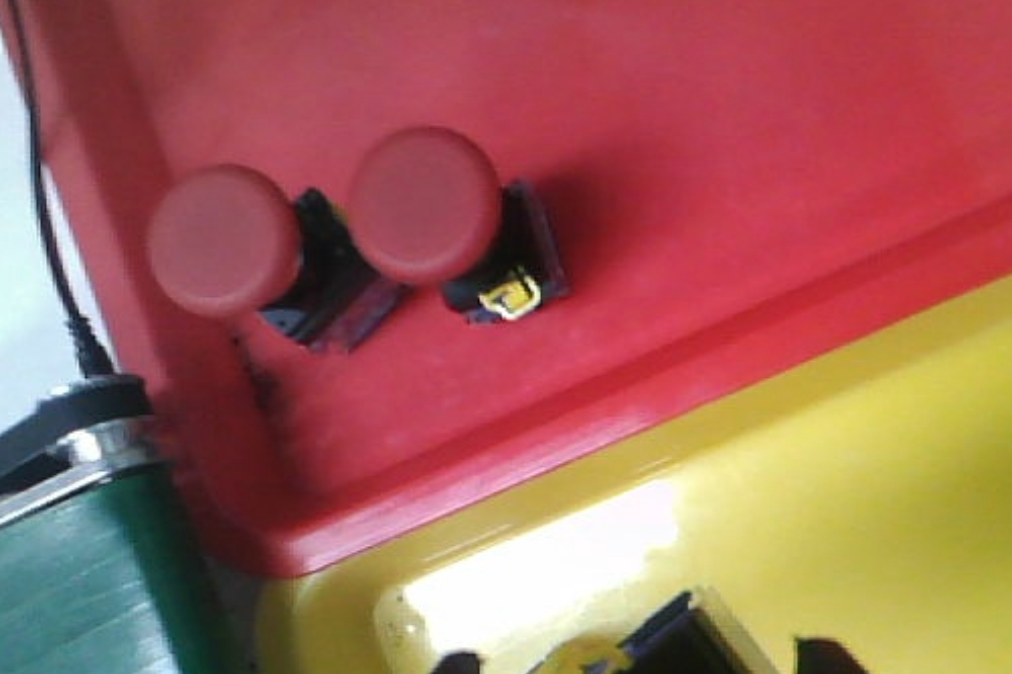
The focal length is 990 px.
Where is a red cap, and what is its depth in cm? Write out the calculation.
Location: (426, 187)
Edges: (425, 128), (425, 282)
Apparent size = 282 - 128 = 154 px
Physical size ≈ 3.6 cm
Depth = focal length * physical size / apparent size = 990 * 3.6 / 154 = 23.1 cm
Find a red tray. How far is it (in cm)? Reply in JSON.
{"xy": [772, 173], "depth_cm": 29.9}
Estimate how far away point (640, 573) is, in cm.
30.3
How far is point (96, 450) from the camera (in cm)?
25.6
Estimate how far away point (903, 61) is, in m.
0.29
